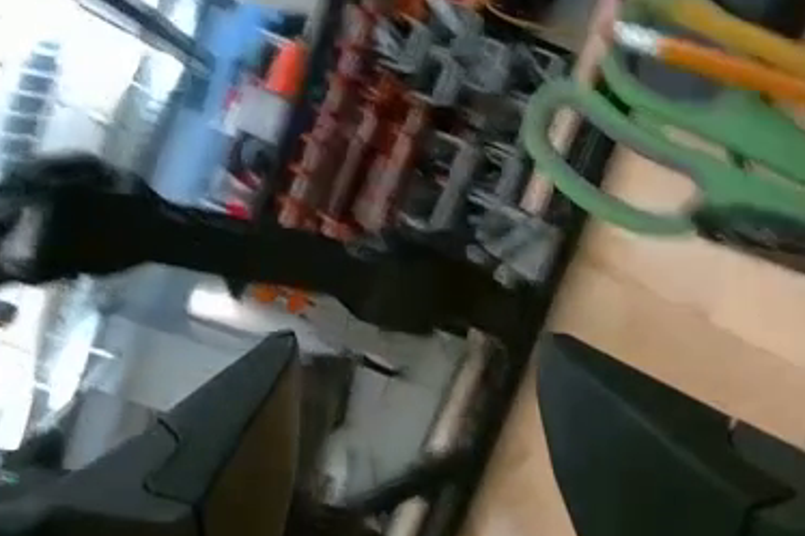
Say whether the arm needs to shift left or right to align with the pencils at pixel column 799, row 65.
=> right
The gripper should point straight at the scissors at pixel column 691, row 153. How far must it move in each in-plane direction?
=> right 95 millimetres, up 6 millimetres
For the pencils at pixel column 799, row 65, give the up-or-down offset from the gripper's boresight in the wrist image.
=> up 35 millimetres
What's the remaining forward stroke to the pencils at pixel column 799, row 65?
=> 91 millimetres
What's the approach distance from the fingertips to the scissors at pixel column 691, row 153?
=> 115 millimetres
